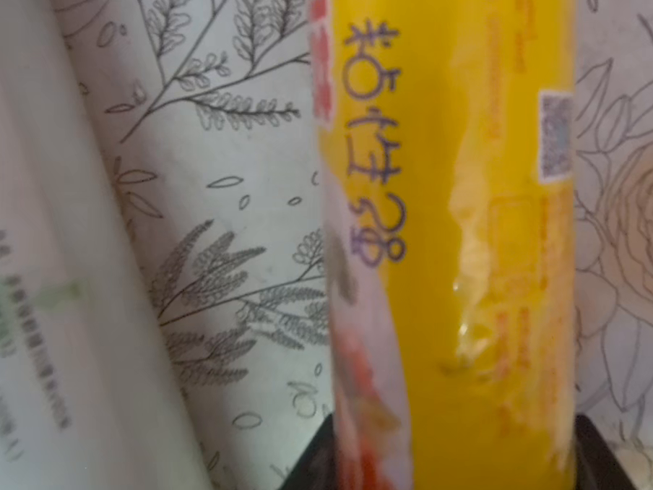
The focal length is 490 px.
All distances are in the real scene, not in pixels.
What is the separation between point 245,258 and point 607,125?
88mm

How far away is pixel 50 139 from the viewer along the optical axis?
0.360 ft

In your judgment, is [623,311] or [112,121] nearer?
[623,311]

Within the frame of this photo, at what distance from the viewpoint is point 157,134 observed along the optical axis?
0.13 meters

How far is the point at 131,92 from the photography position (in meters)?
0.13

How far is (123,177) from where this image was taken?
0.441 feet

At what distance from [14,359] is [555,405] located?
3.58 inches

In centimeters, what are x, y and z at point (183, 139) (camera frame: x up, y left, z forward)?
(2.4, 3.2, 12.5)

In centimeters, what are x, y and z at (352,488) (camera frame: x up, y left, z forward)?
(-3.4, -0.5, 8.1)

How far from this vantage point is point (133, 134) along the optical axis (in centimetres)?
13.0

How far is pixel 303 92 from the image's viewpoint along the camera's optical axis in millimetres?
110

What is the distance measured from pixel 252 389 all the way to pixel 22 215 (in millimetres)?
62

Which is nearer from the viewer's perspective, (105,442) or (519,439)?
(519,439)

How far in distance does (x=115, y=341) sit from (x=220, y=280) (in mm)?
25

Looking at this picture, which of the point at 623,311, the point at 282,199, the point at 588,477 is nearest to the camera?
the point at 588,477

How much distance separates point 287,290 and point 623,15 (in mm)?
94

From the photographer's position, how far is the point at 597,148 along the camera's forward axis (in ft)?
0.29

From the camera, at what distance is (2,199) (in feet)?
0.33

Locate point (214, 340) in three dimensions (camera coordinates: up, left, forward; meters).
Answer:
(-0.021, 0.026, 0.136)

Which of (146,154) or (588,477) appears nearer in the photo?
(588,477)

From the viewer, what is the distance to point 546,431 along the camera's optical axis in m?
0.07

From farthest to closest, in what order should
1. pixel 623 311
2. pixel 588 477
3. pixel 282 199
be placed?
pixel 282 199 → pixel 623 311 → pixel 588 477

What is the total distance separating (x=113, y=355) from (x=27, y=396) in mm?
15
